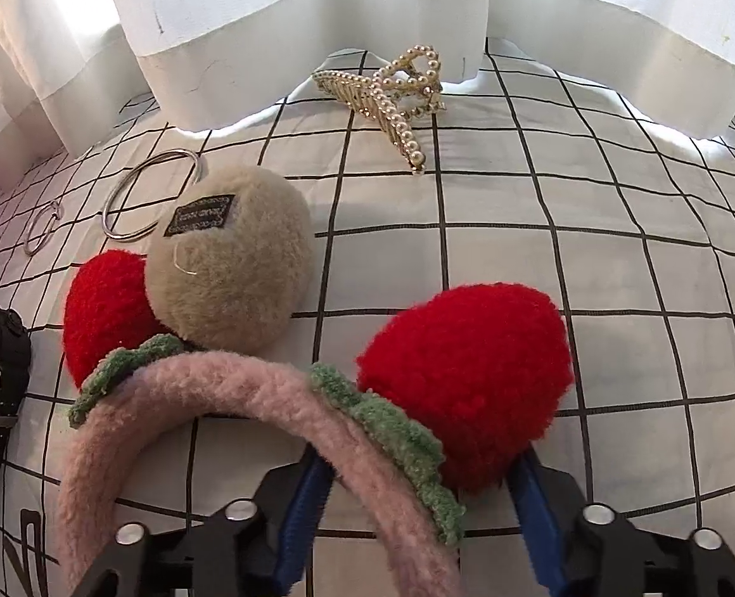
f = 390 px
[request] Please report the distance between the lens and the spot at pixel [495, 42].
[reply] 25.9 centimeters
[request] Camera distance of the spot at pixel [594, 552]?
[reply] 5.6 centimeters
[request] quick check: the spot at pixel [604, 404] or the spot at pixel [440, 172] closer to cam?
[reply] The spot at pixel [604, 404]
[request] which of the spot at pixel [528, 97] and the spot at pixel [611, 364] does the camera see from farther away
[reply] The spot at pixel [528, 97]
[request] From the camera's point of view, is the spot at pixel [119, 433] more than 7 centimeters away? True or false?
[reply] True
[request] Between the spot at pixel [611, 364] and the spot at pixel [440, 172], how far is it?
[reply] 11.7 centimeters
